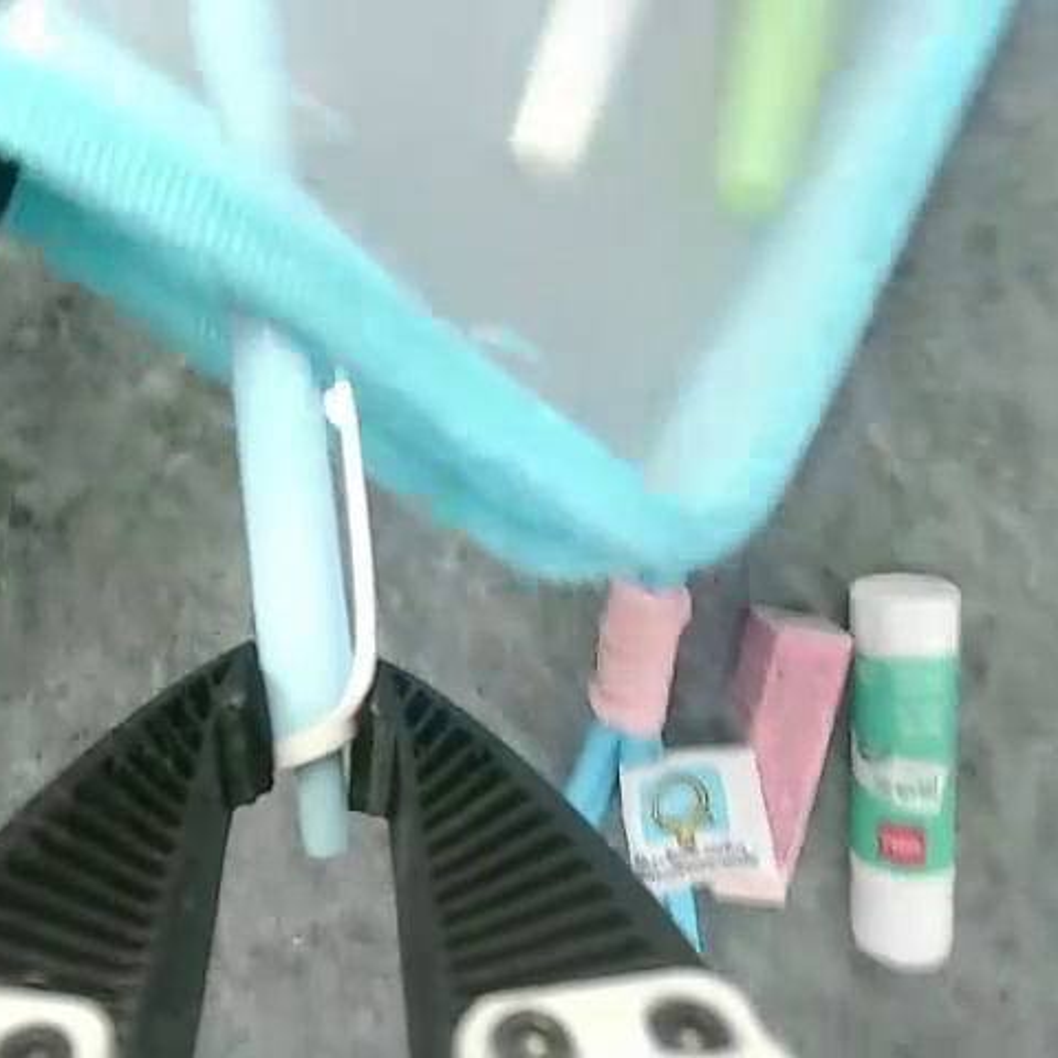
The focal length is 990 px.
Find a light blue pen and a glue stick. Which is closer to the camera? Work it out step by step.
Light blue pen: at (283, 510), depth ≈ 12.4 cm
Glue stick: at (904, 761), depth ≈ 20.1 cm
Compare the depths: 12.4 < 20.1
Closer: light blue pen
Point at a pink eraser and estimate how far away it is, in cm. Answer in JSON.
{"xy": [792, 741], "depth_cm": 20.1}
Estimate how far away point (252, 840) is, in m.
0.214
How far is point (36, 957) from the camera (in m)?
0.080
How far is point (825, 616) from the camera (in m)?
0.212
